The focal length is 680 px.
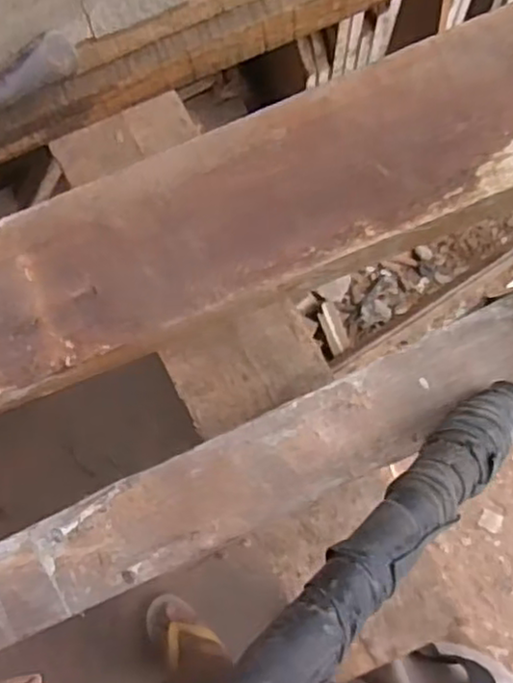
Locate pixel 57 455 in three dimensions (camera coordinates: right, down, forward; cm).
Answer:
(-40.3, 23.4, 133.2)

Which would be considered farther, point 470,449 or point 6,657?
point 6,657

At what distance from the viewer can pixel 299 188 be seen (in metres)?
0.447

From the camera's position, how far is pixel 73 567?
1.178 ft

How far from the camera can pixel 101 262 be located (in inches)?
17.64

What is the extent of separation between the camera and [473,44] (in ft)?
1.517

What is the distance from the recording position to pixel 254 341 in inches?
19.38

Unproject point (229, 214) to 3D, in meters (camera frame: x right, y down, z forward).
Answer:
(-0.018, -0.078, 0.445)

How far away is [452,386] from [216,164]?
0.206m

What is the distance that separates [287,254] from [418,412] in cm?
13.7

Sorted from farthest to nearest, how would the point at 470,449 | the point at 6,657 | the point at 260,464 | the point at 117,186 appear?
the point at 6,657 → the point at 117,186 → the point at 260,464 → the point at 470,449

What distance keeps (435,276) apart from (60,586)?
1121mm

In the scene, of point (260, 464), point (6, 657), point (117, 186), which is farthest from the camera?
point (6, 657)

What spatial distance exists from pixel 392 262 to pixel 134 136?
91.0 cm

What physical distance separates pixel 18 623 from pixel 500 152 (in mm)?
402

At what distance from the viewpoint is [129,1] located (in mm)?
463

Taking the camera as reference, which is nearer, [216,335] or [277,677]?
[277,677]

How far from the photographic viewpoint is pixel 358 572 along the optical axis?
0.237m

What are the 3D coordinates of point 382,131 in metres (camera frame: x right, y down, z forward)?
(0.079, -0.130, 0.456)

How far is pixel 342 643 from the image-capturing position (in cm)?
21.8

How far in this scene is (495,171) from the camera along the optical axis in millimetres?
447

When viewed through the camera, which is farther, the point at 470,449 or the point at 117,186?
the point at 117,186

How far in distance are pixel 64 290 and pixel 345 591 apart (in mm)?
292
